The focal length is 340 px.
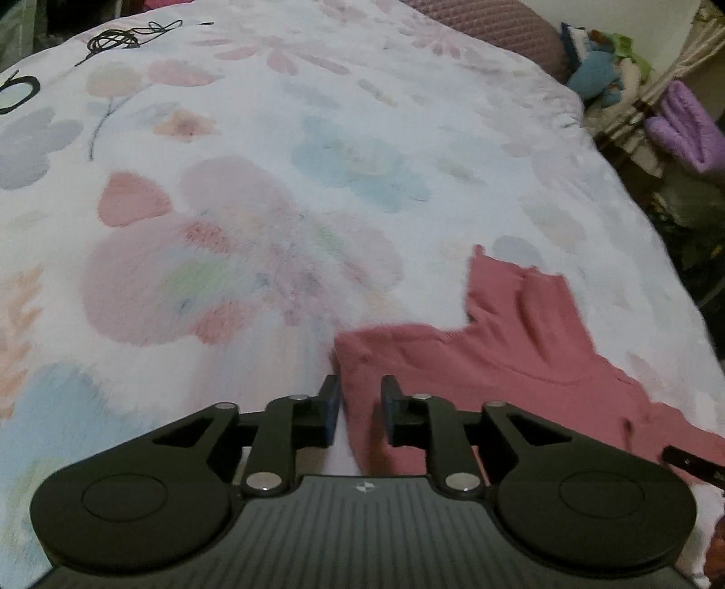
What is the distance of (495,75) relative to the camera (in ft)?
3.45

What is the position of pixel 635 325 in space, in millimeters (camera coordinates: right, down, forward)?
(410, 34, 390)

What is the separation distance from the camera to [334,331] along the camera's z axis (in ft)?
0.65

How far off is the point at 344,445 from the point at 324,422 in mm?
69

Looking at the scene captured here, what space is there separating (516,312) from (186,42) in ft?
2.23

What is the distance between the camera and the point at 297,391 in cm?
16.6

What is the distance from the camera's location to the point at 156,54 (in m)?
0.35

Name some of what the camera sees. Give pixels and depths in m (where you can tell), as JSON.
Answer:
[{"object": "mauve pillow", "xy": [498, 27], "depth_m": 1.162}, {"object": "black cable", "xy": [113, 38]}, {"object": "purple towel", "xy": [688, 122]}, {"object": "blue plush toy", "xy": [594, 76], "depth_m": 1.179}]

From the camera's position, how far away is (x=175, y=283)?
6.53 inches

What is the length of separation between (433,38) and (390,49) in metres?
0.39

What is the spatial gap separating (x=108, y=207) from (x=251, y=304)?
138 millimetres

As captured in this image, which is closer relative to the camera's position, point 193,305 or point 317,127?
point 193,305

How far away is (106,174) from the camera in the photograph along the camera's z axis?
200 mm

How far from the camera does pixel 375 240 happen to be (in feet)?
0.90

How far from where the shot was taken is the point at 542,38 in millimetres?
1174

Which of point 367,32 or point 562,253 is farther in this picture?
point 367,32

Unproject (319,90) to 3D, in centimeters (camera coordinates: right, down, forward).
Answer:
(-6.5, -31.2, 42.1)

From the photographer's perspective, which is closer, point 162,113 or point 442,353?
point 442,353
